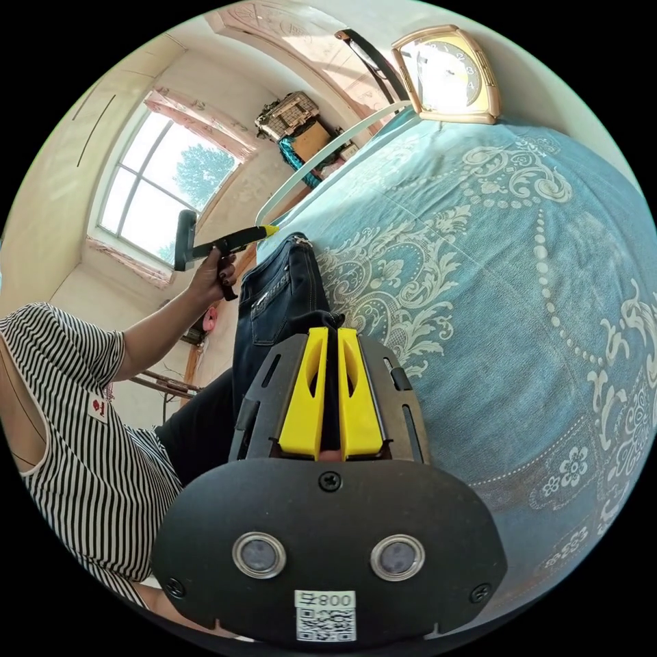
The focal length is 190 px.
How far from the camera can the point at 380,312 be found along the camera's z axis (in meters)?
0.30

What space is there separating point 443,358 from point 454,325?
0.150ft

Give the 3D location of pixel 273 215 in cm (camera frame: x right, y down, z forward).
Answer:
(-99.0, -205.2, 287.3)

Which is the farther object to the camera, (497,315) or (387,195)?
(387,195)

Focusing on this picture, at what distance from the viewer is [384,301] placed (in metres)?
0.30

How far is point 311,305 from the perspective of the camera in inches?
13.64

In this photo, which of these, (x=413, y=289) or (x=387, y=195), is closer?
(x=413, y=289)

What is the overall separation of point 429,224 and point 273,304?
384mm

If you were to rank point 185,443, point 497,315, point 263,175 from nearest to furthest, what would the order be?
point 497,315 → point 185,443 → point 263,175

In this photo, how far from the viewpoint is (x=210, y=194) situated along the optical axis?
94.41 inches

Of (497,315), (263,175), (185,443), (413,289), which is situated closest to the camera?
(497,315)

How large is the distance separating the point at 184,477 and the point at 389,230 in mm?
789

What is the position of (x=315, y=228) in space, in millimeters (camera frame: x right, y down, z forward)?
(-48, -337, 559)

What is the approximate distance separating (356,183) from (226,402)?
2.498 feet

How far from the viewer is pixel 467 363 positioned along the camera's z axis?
7.47 inches

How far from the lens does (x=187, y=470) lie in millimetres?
351

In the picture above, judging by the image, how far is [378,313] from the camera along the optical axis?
0.30m

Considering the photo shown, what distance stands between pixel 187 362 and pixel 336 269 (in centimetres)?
451.5

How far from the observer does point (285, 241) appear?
498 mm

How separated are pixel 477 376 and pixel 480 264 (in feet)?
0.51

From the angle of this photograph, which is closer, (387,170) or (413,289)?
(413,289)

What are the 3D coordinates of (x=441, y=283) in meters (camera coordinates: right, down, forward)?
(0.158, -0.073, 0.245)

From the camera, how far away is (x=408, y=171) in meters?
0.38
